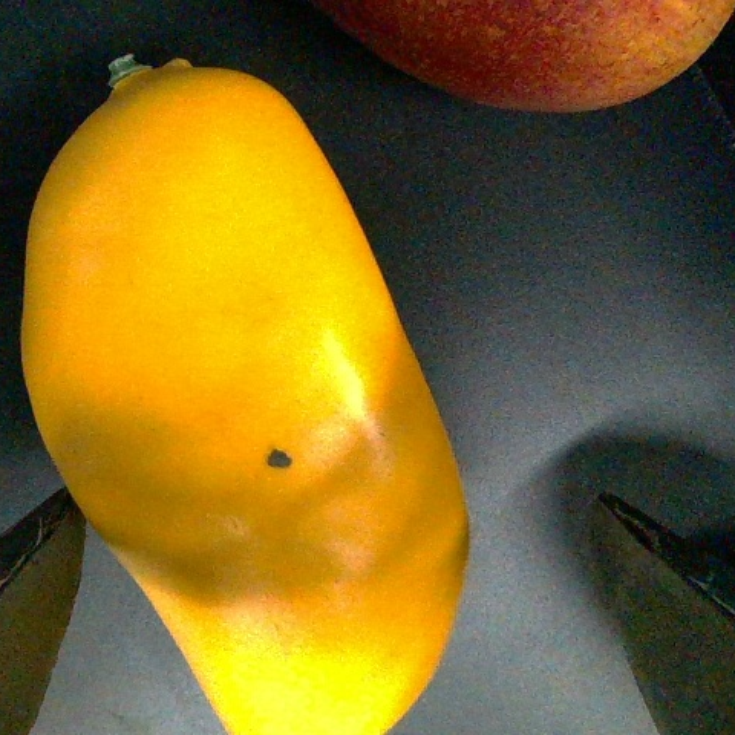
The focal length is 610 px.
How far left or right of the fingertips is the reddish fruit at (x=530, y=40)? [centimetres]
2.8 cm right, roughly.
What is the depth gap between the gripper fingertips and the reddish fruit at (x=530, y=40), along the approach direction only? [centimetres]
Looks like 2.5 cm.
